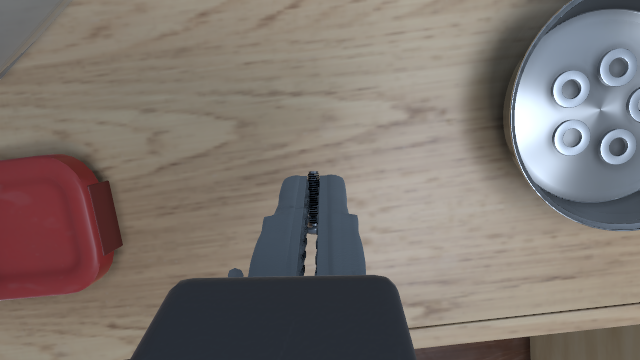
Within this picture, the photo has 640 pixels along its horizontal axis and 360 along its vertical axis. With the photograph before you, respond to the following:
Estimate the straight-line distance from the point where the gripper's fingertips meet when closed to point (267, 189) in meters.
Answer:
0.10

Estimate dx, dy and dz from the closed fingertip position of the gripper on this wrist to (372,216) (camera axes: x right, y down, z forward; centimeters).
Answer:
(4.1, 2.1, 9.8)

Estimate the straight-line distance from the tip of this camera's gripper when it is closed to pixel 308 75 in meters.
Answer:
0.11

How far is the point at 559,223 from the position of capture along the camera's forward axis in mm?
267

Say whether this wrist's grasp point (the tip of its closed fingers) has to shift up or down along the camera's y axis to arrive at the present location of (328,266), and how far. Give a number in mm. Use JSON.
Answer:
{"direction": "down", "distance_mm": 19}

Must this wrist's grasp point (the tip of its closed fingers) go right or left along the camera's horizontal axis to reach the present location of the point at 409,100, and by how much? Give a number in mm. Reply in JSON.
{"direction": "right", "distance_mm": 65}

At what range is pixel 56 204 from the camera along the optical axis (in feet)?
0.80

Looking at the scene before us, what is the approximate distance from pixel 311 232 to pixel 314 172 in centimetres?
2.7

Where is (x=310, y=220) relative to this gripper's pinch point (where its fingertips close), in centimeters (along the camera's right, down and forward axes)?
(-0.2, 1.3, -0.4)

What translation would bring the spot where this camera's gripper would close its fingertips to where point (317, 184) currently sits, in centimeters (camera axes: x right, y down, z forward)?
(0.2, -0.3, -0.4)

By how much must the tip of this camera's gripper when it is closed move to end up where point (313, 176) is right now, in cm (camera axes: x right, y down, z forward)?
(0.0, -0.7, -0.4)

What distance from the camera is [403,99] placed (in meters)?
0.25

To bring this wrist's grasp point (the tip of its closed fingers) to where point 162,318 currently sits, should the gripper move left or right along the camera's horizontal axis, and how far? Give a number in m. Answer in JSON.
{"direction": "left", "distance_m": 0.016}

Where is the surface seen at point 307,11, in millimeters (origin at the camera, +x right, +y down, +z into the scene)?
(-8, -114, 245)

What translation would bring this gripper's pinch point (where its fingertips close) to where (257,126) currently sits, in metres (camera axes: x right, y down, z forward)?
(-0.042, -0.043, 0.089)

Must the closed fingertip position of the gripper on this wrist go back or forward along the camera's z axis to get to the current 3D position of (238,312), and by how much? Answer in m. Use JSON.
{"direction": "back", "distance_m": 0.125}

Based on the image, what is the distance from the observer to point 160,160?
262mm

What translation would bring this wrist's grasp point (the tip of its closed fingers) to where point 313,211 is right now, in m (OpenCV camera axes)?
(0.000, 0.009, -0.004)
